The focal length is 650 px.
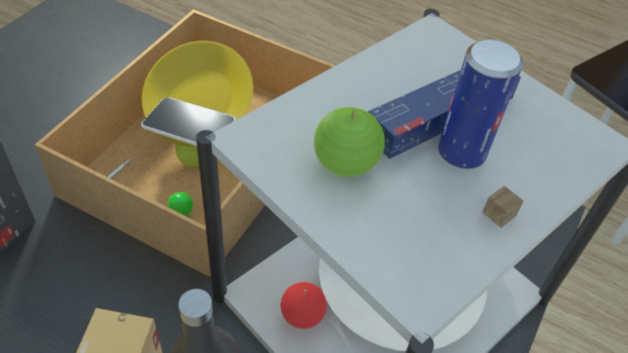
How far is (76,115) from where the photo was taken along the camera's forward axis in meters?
1.012

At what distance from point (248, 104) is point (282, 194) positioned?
0.434 metres

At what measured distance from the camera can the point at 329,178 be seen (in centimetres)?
66.8

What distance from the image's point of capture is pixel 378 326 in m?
0.906

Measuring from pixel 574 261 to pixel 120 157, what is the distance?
2.401 feet

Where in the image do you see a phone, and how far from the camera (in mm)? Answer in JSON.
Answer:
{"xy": [183, 120], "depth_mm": 1047}

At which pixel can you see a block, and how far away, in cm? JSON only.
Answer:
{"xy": [502, 206], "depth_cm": 62.7}

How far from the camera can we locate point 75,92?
120.9cm

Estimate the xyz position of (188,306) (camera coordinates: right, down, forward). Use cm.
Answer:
(-11.6, 12.0, 60.3)

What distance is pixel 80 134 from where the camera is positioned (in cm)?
104.0

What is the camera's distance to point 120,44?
4.287 feet

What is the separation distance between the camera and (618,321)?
1997mm

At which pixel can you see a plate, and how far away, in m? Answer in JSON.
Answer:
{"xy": [200, 80], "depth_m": 1.102}

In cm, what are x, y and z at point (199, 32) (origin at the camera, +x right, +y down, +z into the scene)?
(-21.5, -27.0, 122.4)

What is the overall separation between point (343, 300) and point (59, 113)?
627mm

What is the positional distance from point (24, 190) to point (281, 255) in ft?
1.430

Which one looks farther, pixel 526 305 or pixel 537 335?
pixel 537 335

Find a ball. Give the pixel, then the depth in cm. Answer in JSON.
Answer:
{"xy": [181, 203], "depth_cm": 100.8}

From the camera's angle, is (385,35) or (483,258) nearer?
(483,258)

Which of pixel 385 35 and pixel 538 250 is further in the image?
pixel 385 35

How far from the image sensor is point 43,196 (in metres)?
1.049
